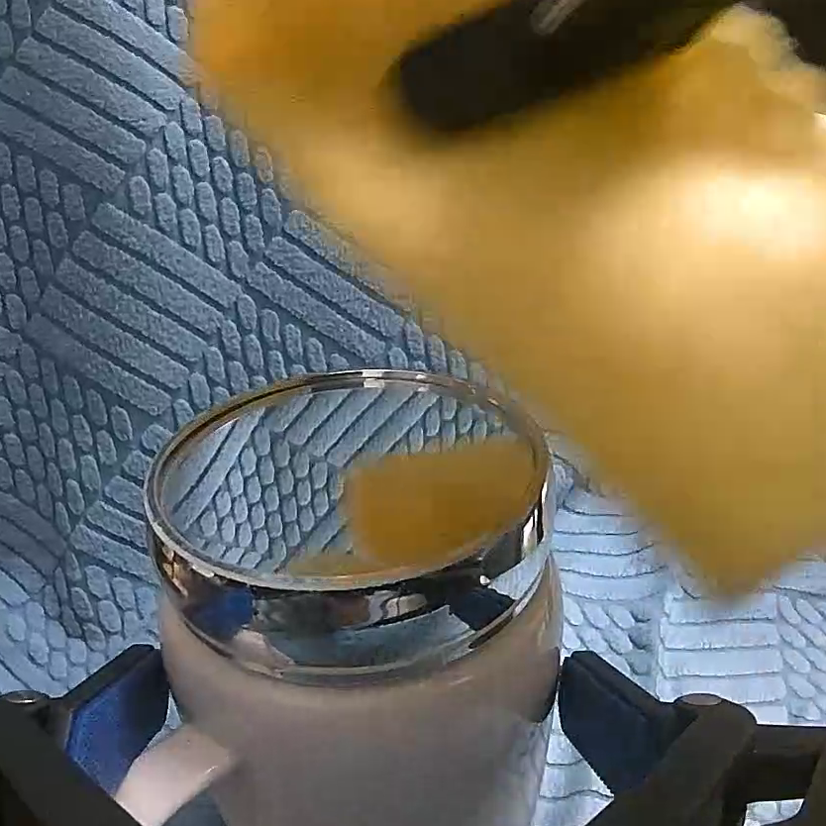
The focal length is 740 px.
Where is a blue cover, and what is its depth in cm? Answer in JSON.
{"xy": [52, 165], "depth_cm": 22.4}
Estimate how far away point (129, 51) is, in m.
0.21
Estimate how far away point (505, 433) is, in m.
0.13
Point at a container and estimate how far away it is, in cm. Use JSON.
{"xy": [360, 710], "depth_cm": 10.6}
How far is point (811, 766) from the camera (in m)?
0.08
